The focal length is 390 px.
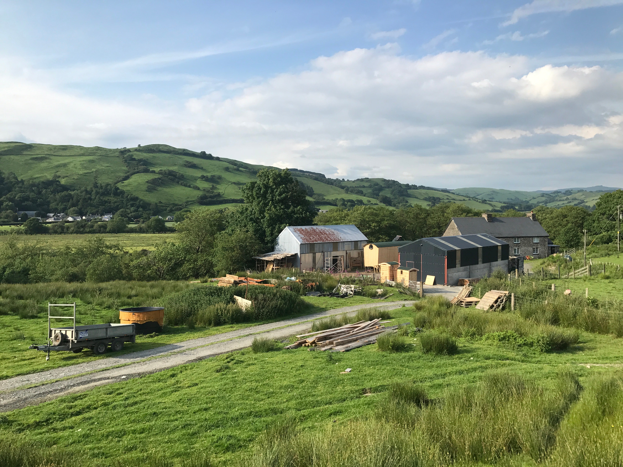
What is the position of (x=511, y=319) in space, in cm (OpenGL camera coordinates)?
(782, -337, -1512)

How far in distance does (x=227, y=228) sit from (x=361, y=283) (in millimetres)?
22994

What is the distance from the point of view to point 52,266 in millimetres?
34312

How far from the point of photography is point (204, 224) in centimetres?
4628

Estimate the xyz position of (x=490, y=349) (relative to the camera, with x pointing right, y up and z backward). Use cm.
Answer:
(565, -364, -1220)

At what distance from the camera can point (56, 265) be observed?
3456 cm

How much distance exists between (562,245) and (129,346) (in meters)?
81.7

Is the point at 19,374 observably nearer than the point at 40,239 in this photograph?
Yes

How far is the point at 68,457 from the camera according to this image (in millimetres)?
5879

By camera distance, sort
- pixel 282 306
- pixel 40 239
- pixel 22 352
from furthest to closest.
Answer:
pixel 40 239
pixel 282 306
pixel 22 352

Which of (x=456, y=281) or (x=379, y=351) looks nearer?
(x=379, y=351)

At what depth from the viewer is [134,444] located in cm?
688

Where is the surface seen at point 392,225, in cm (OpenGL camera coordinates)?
(1377, 144, -6619)

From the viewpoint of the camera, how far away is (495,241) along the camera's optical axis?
43.6 metres

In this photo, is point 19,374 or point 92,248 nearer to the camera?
point 19,374

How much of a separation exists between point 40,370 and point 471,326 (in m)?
14.7

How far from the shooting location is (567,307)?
15914 mm

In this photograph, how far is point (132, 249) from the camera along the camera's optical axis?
6544 centimetres

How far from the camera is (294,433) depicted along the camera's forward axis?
6.10m

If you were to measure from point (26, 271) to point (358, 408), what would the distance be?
37.0 meters

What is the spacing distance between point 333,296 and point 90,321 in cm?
1581

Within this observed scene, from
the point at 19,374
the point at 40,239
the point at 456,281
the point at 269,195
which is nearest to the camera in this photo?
the point at 19,374

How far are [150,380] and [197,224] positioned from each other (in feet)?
120
